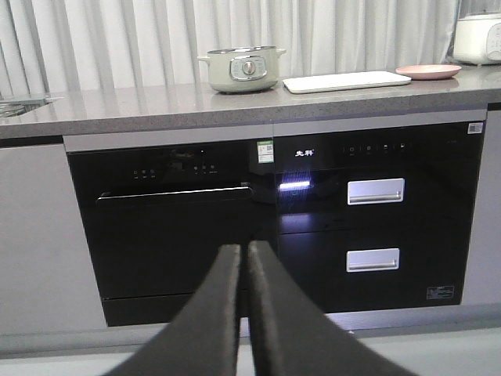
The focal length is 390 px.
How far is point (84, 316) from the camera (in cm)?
129.4
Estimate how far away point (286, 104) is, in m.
1.065
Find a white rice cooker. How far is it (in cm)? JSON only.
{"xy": [477, 39], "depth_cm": 142.5}
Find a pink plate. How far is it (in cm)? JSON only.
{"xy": [435, 70], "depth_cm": 132.1}
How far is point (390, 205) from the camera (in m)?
1.173
